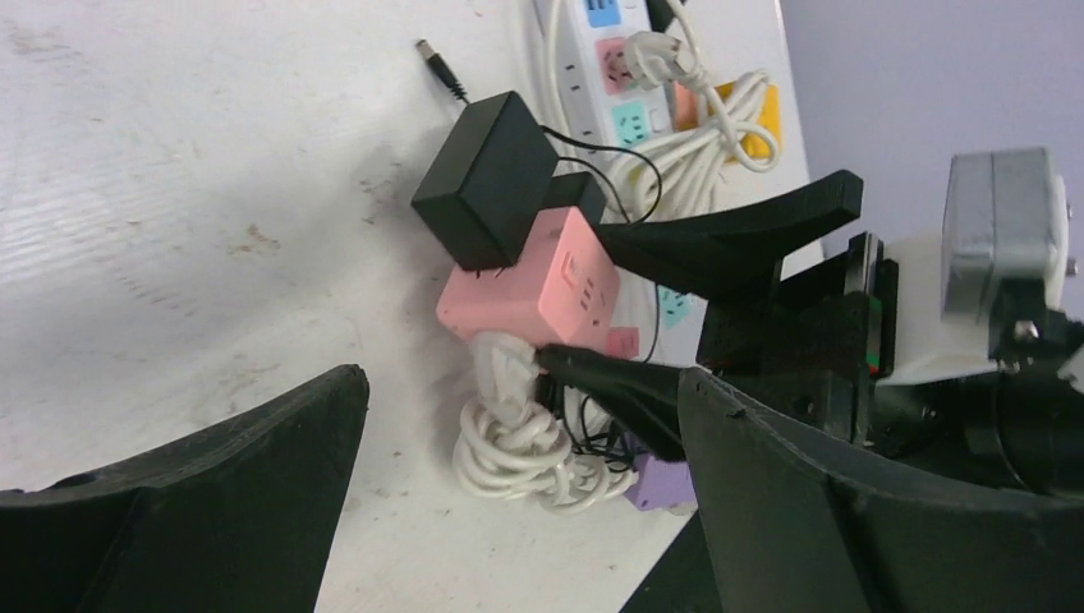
### Starting a slow upward pan at the bottom of the picture, which would a viewer see before the other: the pink adapter at pixel (543, 300) or the white power strip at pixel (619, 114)?
the pink adapter

### A list sorted from nearest to farthest from the camera puts the pink adapter at pixel (543, 300) before the white power strip. Is that order wrong or correct?
correct

### First claim: the white power strip is not nearer the camera than the black adapter at pixel (476, 203). Second claim: the black adapter at pixel (476, 203) is not nearer the camera than the white power strip. Which is mistaken, the first claim or the second claim?
the second claim

